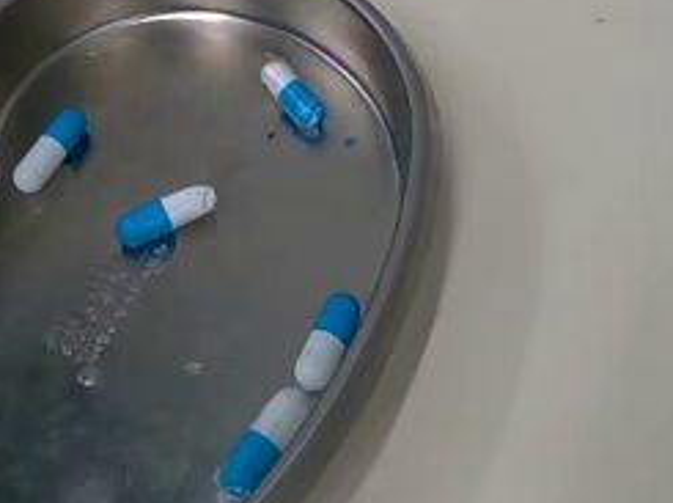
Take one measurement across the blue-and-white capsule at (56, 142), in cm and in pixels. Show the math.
True size ≈ 2.3 cm
Opposite edges: (17, 188), (83, 111)
Size in the image = √((83 - 17)² + (188 - 111)²) = 101 px
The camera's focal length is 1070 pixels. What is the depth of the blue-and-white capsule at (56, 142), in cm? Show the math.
Distance = focal length · true size / size in the image = 1070 · 2.3 / 101 = 24.4 cm
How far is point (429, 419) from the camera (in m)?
0.19
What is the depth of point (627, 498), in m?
0.18
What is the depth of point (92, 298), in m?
0.22
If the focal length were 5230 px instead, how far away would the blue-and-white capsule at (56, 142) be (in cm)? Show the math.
Distance = focal length · true size / size in the image = 5230 · 2.3 / 101 = 119.1 cm
